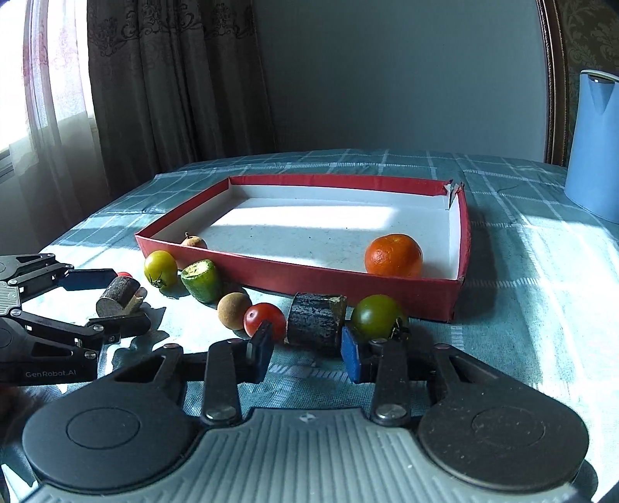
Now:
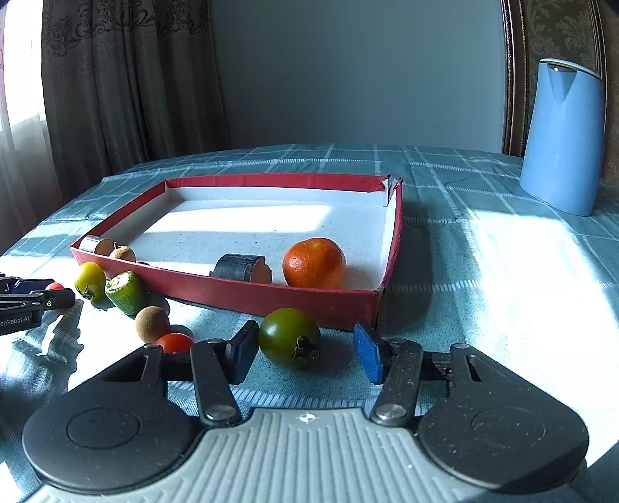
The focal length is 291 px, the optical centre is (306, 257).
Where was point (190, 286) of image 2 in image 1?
[276, 275]
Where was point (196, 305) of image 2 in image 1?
[277, 294]
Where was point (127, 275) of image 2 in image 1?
[205, 263]
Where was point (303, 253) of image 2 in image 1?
[387, 246]
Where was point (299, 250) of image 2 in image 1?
[382, 243]
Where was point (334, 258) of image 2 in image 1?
[415, 252]
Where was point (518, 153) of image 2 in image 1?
[560, 162]
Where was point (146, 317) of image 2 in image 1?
[232, 302]
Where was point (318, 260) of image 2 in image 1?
[402, 253]
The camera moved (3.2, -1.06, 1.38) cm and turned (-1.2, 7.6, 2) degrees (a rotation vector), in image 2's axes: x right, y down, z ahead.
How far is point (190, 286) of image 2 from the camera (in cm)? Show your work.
In image 1: (276, 275)
Lens distortion: too large to triangulate
Estimated depth ~ 19.3 cm
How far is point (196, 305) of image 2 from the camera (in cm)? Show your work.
In image 1: (277, 294)
Lens distortion: too large to triangulate
Estimated depth ~ 20.6 cm
